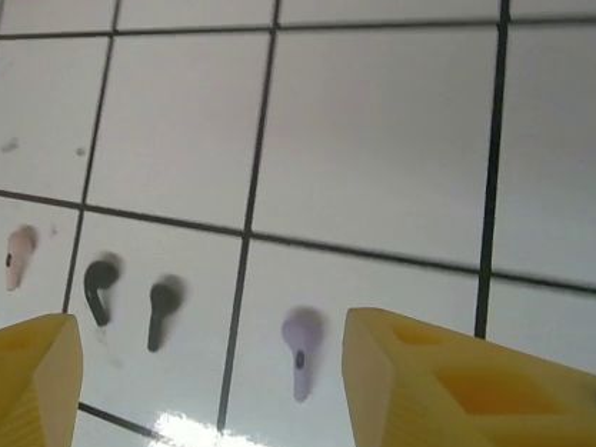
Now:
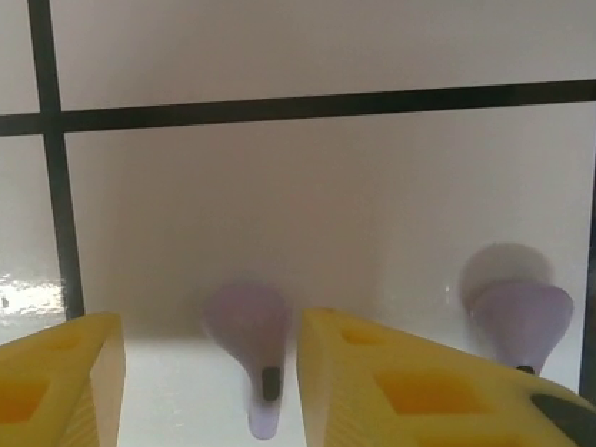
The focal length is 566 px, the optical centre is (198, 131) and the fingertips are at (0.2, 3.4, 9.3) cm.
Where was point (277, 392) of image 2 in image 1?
[304, 364]
